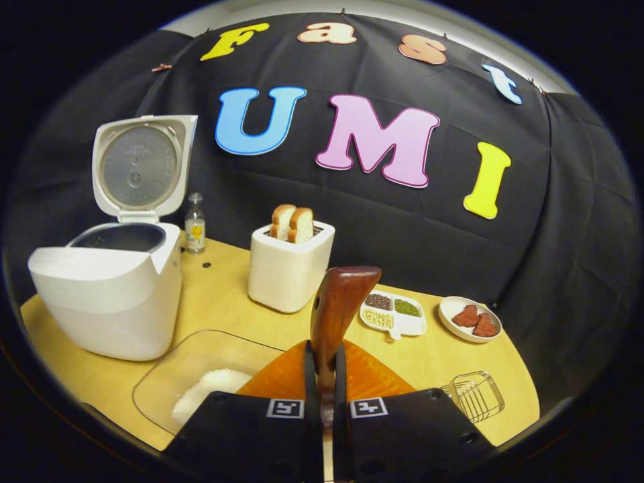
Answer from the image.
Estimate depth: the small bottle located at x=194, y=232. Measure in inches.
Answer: 21.5 inches or so.
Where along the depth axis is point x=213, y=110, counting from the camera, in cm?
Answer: It's about 58.5 centimetres away.
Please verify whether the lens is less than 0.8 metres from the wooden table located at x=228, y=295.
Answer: yes
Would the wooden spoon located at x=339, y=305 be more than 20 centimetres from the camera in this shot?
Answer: no
